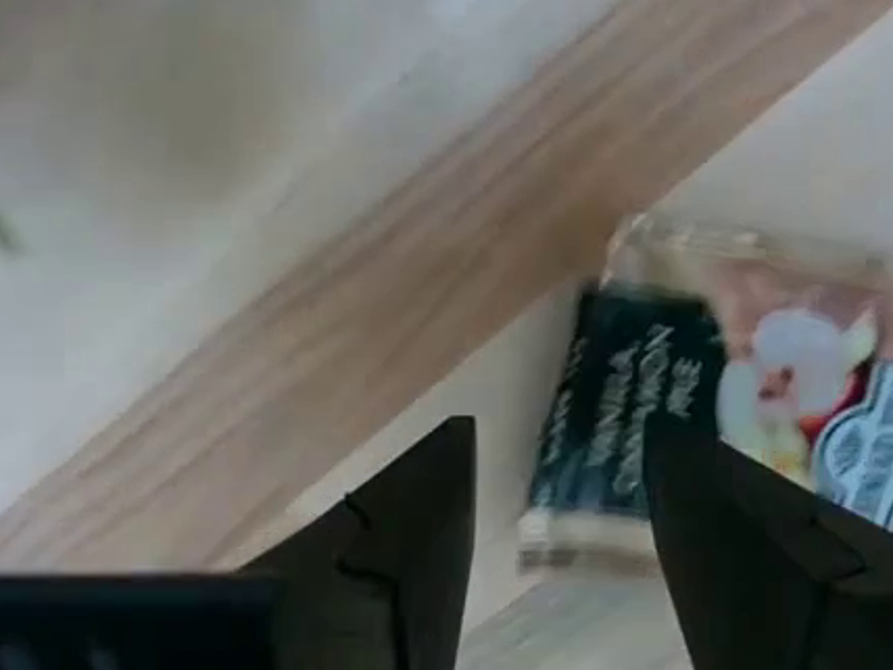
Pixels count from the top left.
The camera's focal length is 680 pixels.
Report fingertip-to-blurred pale tea sachet at x=781, y=399 range. Answer in a sentence.
Answer:
From the end effector fingertips to the blurred pale tea sachet at x=781, y=399 it is 40 millimetres.
